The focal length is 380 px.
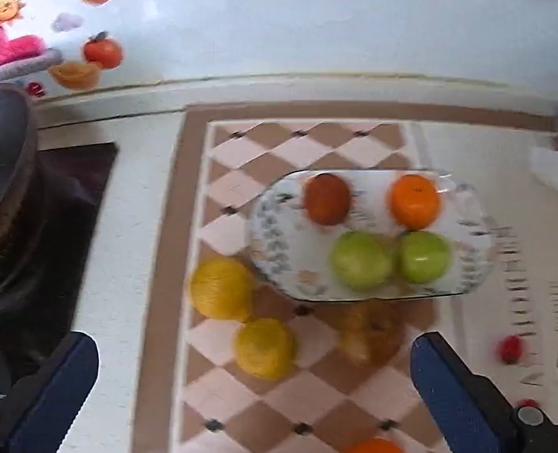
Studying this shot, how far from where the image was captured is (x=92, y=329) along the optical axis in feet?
1.24

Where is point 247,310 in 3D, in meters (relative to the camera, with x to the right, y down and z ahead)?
(-0.030, 0.081, 0.362)

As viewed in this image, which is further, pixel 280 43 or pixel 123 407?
pixel 280 43

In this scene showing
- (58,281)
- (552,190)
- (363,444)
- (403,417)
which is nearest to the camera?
(363,444)

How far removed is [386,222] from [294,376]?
199 mm

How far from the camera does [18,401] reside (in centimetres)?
6.6

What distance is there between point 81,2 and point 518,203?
628 millimetres

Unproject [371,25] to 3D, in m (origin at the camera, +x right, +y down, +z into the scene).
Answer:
(0.122, -0.255, 0.430)

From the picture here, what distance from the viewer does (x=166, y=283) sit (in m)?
0.41

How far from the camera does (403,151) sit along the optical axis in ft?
1.60

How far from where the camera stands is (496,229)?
1.396 feet

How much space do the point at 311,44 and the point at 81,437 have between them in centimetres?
54.6

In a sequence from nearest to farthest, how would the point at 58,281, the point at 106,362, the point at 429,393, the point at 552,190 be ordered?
the point at 429,393 → the point at 106,362 → the point at 58,281 → the point at 552,190

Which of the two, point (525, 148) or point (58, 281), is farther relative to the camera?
point (525, 148)

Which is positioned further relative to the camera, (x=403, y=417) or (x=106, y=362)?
(x=106, y=362)

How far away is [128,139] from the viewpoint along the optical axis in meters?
0.52

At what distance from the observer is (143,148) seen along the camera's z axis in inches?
19.89

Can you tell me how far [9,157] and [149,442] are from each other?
381 mm

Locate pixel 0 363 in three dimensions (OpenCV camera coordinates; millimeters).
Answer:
(-332, 168, 348)

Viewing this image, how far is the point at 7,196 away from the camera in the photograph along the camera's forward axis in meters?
0.29

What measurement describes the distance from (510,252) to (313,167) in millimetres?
275

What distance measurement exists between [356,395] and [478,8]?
1.587 feet

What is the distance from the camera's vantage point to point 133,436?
0.32 m
